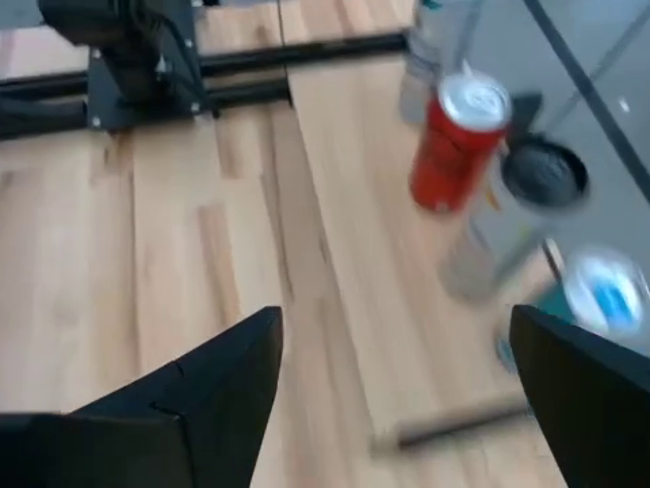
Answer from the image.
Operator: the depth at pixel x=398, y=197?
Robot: 42.8cm
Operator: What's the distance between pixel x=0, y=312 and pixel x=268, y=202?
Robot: 27.0cm
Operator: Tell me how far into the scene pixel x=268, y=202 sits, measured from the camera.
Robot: 47.9cm
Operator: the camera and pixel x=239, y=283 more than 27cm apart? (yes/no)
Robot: yes
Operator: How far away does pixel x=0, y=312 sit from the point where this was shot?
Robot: 43.1cm
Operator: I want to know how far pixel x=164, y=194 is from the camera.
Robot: 48.6cm
